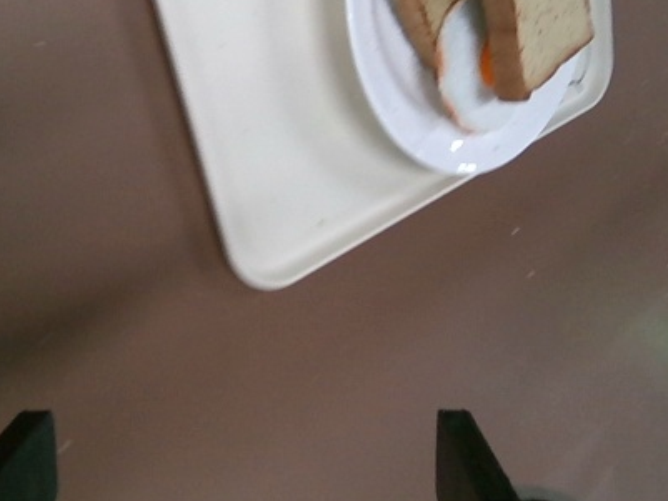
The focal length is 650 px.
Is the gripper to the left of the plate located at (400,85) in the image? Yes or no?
yes
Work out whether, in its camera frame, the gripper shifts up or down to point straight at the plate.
up
